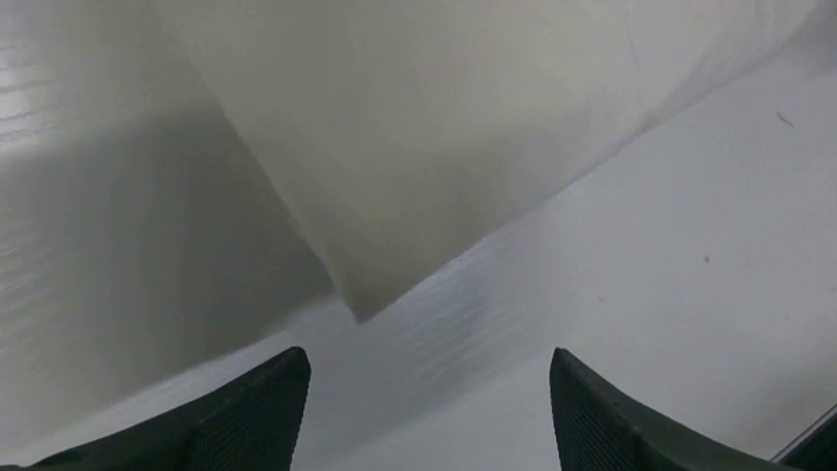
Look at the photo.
Query: fingers to the cloth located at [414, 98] how far
Give it in centimeters. Round it. Just the number.
Result: 7
